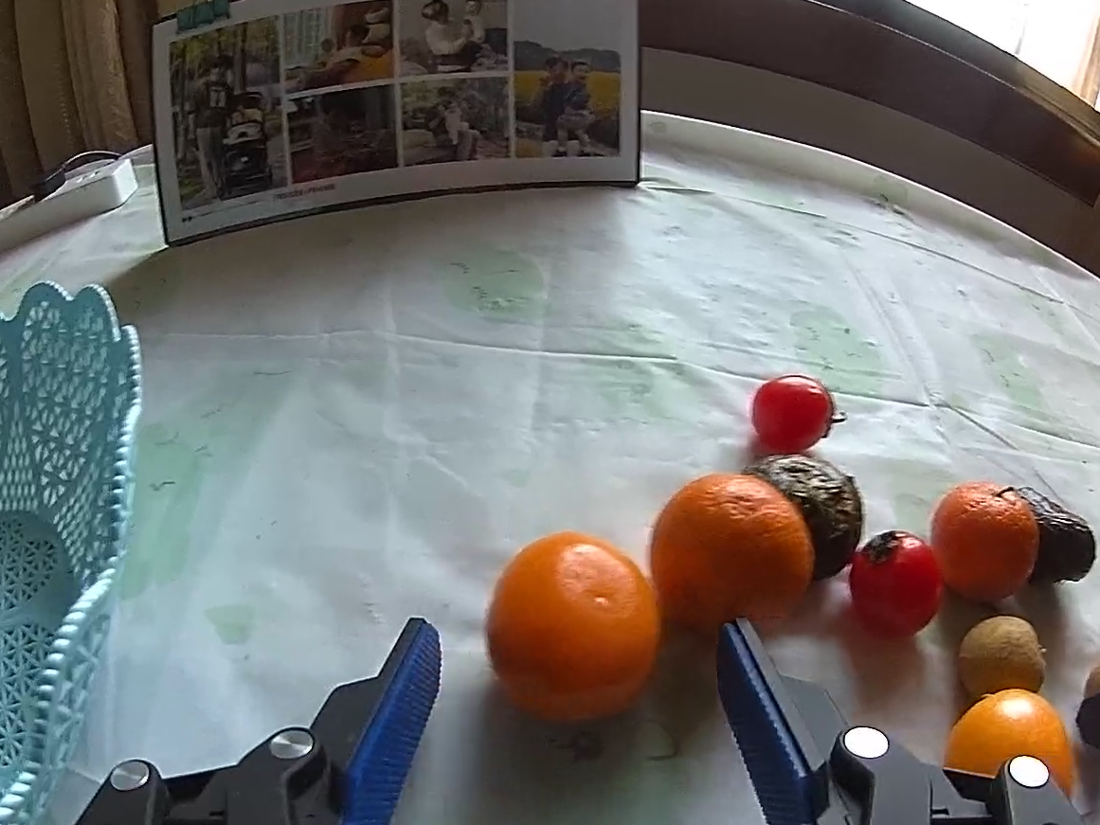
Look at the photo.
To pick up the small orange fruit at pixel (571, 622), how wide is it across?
About 3.5 centimetres across.

